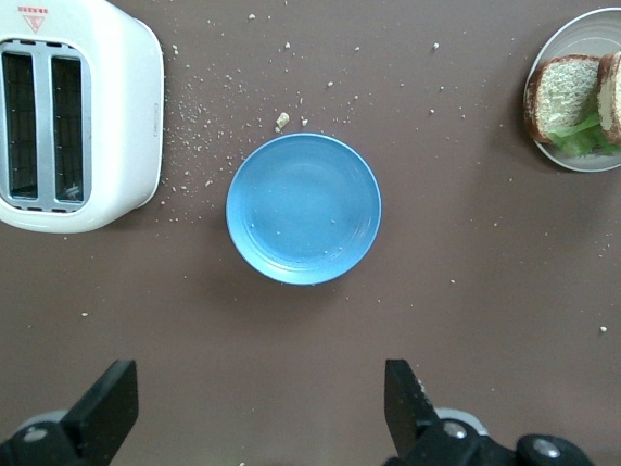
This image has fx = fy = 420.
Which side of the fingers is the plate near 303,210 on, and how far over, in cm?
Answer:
2.8 cm right.
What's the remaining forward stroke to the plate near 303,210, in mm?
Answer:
395 mm.
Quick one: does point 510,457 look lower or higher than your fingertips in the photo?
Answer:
Lower.
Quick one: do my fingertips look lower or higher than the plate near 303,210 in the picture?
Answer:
Lower.
